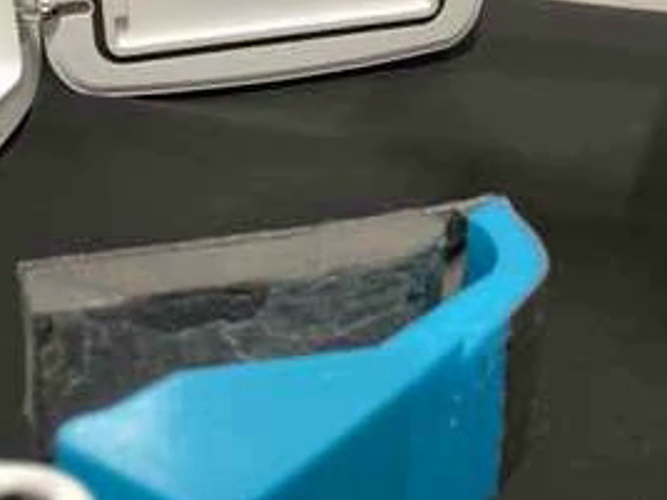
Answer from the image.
how far is pixel (464, 103) from pixel (93, 3) in real life
Roughly is fine.
22 centimeters
Estimate depth: pixel (357, 93). Roughly is fine.
65 centimeters
Which is the far one, pixel (630, 269) or pixel (93, 3)?
pixel (93, 3)
closest to cam between pixel (317, 83) and pixel (618, 319)?
pixel (618, 319)
Pixel (630, 269) from pixel (357, 93), distance? Roughly is fine.
23 centimeters
